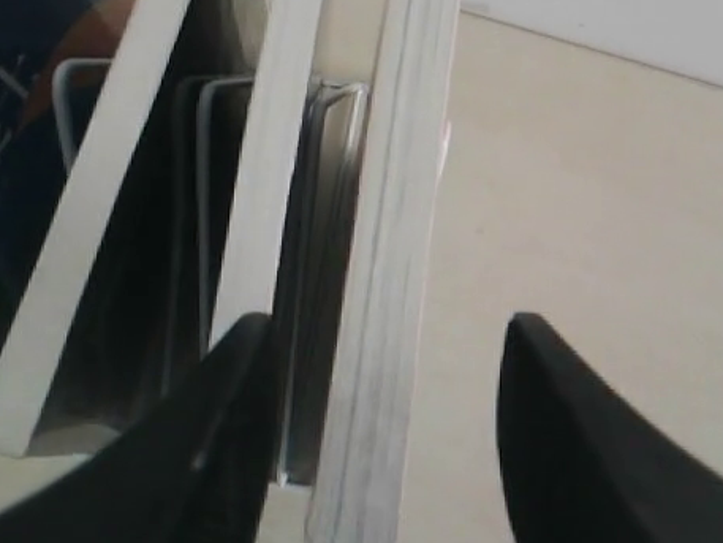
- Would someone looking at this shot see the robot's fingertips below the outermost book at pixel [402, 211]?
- yes
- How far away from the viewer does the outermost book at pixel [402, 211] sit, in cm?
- 15.9 cm
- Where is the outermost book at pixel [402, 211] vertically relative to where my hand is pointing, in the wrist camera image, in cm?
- up by 0.7 cm
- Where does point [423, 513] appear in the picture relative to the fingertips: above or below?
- below
